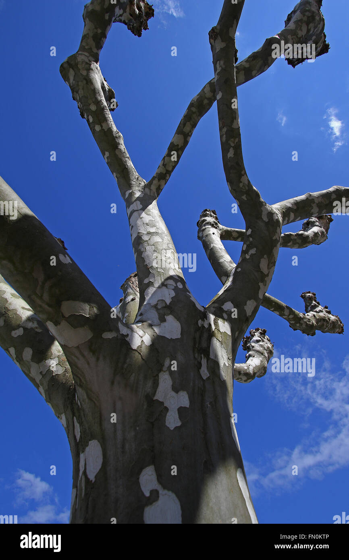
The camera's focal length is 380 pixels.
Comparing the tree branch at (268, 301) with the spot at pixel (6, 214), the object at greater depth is the tree branch at (268, 301).
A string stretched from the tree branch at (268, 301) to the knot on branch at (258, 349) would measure 19.6 centimetres.
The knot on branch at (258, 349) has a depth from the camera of 152.2 centimetres.
